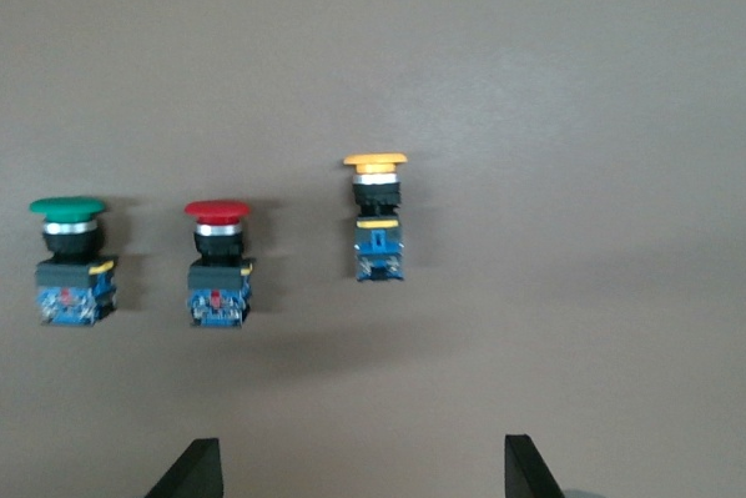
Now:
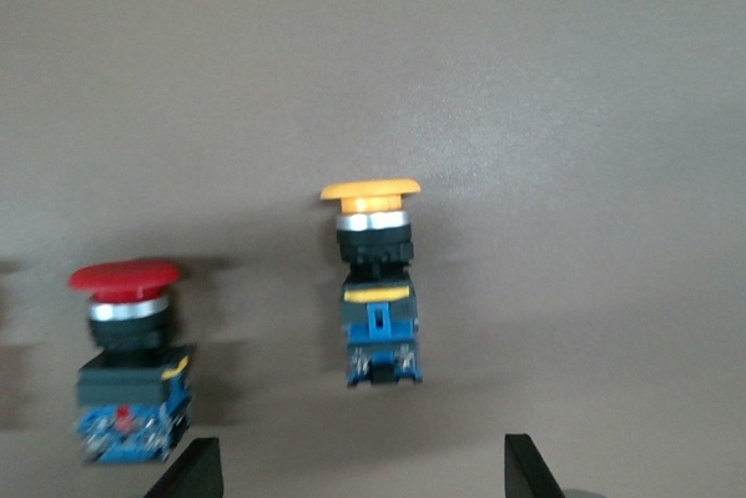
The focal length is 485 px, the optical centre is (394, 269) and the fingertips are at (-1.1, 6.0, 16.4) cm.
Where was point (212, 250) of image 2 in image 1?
[270, 195]
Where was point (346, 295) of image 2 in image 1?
[358, 223]
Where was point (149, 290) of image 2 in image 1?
[232, 217]
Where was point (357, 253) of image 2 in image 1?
[365, 199]
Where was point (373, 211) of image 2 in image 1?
[376, 173]
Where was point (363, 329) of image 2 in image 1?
[368, 245]
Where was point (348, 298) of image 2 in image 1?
[359, 225]
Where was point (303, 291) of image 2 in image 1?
[329, 223]
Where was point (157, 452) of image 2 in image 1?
[236, 321]
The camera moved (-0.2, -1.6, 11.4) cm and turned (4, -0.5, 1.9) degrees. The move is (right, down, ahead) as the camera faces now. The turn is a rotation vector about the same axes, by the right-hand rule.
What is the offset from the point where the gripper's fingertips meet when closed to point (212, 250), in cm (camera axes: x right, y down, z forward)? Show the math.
Same point in image 1: (270, 195)
Lens distortion: small
With the camera's turn undone = (270, 195) rotated by (-4, 0.5, -1.9) degrees = (274, 233)
Disparity in x = 274 - 212 = 62 px
Pixels from centre = 274 - 394 = -120 px
Depth = (focal length × move right - pixels from centre × move ahead) / disparity = (485 × (-0.2) - (-120) × 11.4) / 62 = (-97 - (-1368)) / 62 = 1271 / 62 = 20.5 cm
Right of the camera = (x - centre x) × depth / focal length = (212 - 394) × 20.5 / 485 = -7.7 cm
Down from the camera = (y - centre y) × depth / focal length = (250 - 269) × 20.5 / 485 = -0.8 cm
Offset = (right, down, depth) - fingertips = (-7.7, -0.8, 20.5) - (-1.1, 6.0, 16.4) = (-6.6, -6.8, 4.1) cm
Between the fingers? no
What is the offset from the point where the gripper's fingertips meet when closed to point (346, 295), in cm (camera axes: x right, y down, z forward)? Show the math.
Same point in image 1: (358, 223)
Lens distortion: small
With the camera's turn undone = (358, 223) rotated by (-4, 0.5, -1.9) degrees = (361, 258)
Disparity in y = 258 - 295 = -37 px
Pixels from centre = 258 - 269 = -11 px
Depth = (focal length × move down - pixels from centre × move ahead) / disparity = (485 × (-1.6) - (-11) × 11.4) / (-37) = (-776 - (-125.4)) / (-37) = -650.6 / (-37) = 17.6 cm
Right of the camera = (x - centre x) × depth / focal length = (346 - 394) × 17.6 / 485 = -1.7 cm
Down from the camera = (y - centre y) × depth / focal length = (295 - 269) × 17.6 / 485 = 0.9 cm
Offset = (right, down, depth) - fingertips = (-1.7, 0.9, 17.6) - (-1.1, 6.0, 16.4) = (-0.6, -5.1, 1.2) cm
Between the fingers? no
